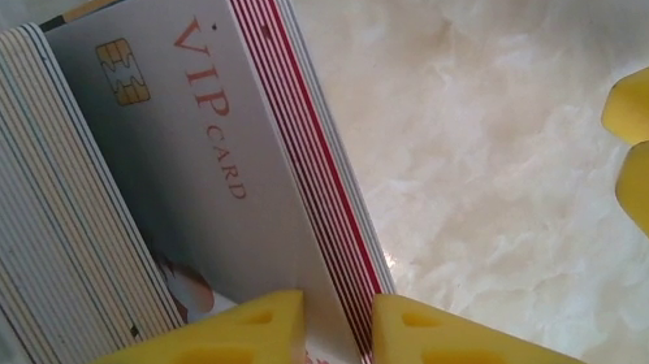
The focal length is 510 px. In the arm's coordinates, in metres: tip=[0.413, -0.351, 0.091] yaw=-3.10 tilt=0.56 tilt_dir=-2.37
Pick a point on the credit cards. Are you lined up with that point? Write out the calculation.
Credit cards: at (189, 141)
Spot straight below the gripper: (339, 316)
Offset right in the image ≈ -0.026 m
Offset up in the image ≈ 0.033 m
Image right, in the arm's axes = (cos(yaw), sin(yaw)) = (cos(-3.10), sin(-3.10)) = (-0.999, -0.042)
Image up, in the arm's axes = (-sin(yaw), cos(yaw)) = (0.042, -0.999)
Move = offset right × image right + offset up × image up = -0.026 × (-0.999, -0.042) + 0.033 × (0.042, -0.999) = (0.027, -0.032) m
New position = tip + move = (0.413, -0.351) + (0.027, -0.032) = (0.440, -0.383) m
Length of the move = √(0.027² + (-0.032)²) = 0.042 m
Lined up (within 0.02 m)? 0.042 ≥ 0.02, so no
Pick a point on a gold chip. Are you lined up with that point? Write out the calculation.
Gold chip: at (120, 69)
Spot straight below the gripper: (339, 316)
Offset right in the image ≈ -0.035 m
Offset up in the image ≈ 0.045 m
Image right, in the arm's axes = (cos(yaw), sin(yaw)) = (cos(-3.10), sin(-3.10)) = (-0.999, -0.042)
Image up, in the arm's axes = (-sin(yaw), cos(yaw)) = (0.042, -0.999)
Move = offset right × image right + offset up × image up = -0.035 × (-0.999, -0.042) + 0.045 × (0.042, -0.999) = (0.037, -0.043) m
New position = tip + move = (0.413, -0.351) + (0.037, -0.043) = (0.450, -0.394) m
Length of the move = √(0.037² + (-0.043)²) = 0.057 m
Lined up (within 0.02 m)? 0.057 ≥ 0.02, so no
